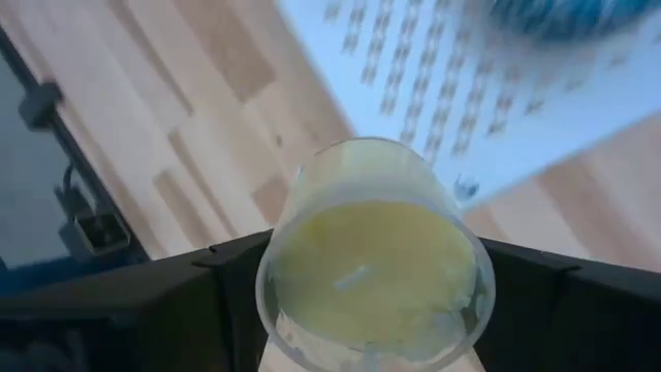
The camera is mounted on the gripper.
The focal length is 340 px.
[request] Check if the spot at (575,184) is closer to camera than the spot at (376,244). Answer yes or no.
[reply] No.
[request] Between the spot at (616,88) and the spot at (196,202), what's the distance, in inches?
[reply] Approx. 13.4 inches.
[request] Measure the spot at (290,281) to the spot at (575,184), straight line. Measure in inches.
[reply] Approx. 11.0 inches.
[request] What's farther from the viewpoint: the spot at (196,202) or the spot at (290,281)?
[reply] The spot at (196,202).
[request] Taking 5 inches as the threshold, is the spot at (625,191) beyond it from the camera? Answer yes or no.
[reply] Yes.
[request] Say the depth of the spot at (481,104). Measure in inches.
[reply] Approx. 5.4 inches.
[request] The spot at (625,191) from the spot at (481,104), distance, in inches?
[reply] Approx. 8.4 inches.
[request] distance from camera to the spot at (616,88), in inches?
[reply] Approx. 4.9 inches.
